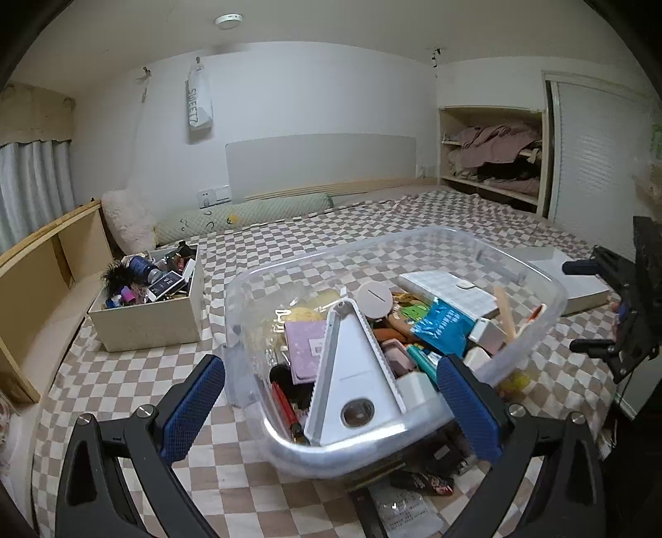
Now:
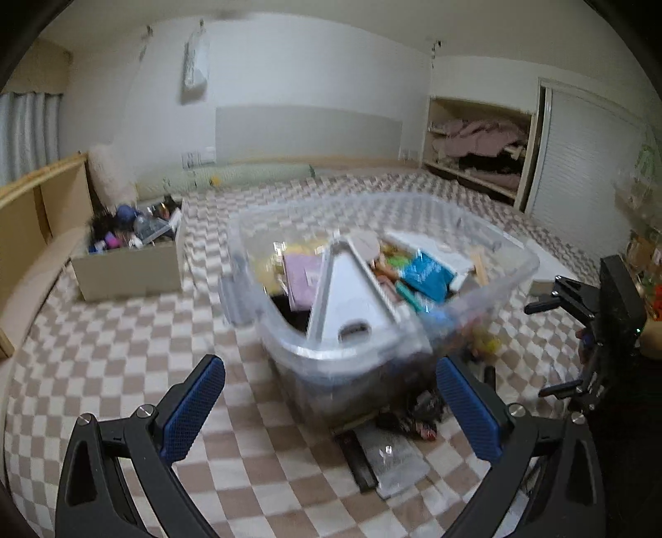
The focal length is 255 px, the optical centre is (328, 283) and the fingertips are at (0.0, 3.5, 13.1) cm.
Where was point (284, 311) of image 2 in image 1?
[286, 387]
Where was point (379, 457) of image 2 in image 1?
[391, 513]
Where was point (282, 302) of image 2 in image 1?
[285, 376]
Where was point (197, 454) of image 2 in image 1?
[215, 507]
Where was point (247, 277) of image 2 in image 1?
[245, 357]
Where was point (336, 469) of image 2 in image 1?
[347, 525]
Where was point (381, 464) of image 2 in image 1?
[393, 521]
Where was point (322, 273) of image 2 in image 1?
[325, 345]
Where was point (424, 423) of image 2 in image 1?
[440, 478]
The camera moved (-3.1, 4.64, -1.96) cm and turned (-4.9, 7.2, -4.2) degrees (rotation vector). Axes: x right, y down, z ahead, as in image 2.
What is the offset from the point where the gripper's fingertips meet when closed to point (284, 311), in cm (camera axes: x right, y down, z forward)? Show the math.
Same point in image 1: (286, 387)
Lens distortion: too large to triangulate
Depth ≈ 25.4 cm
Right of the camera = (x - centre x) × depth / focal length = (284 - 328) × 25.4 / 255 = -4.4 cm
Down from the camera = (y - centre y) × depth / focal length = (311 - 283) × 25.4 / 255 = 2.8 cm
From the fingertips = (right, down, depth) - fingertips = (-4.4, 2.8, 25.4) - (0.0, 3.5, 13.1) = (-4.4, -0.7, 12.3) cm
Between the fingers? no
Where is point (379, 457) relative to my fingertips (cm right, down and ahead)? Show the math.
Same point in image 1: (391, 513)
Lens distortion: too large to triangulate
Depth ≈ 23.9 cm
Right of the camera ≈ 5.8 cm
Down from the camera ≈ 20.0 cm
From the fingertips = (right, down, depth) - fingertips = (5.8, 20.0, 23.9) - (0.0, 3.5, 13.1) = (5.8, 16.5, 10.8) cm
Between the fingers? no
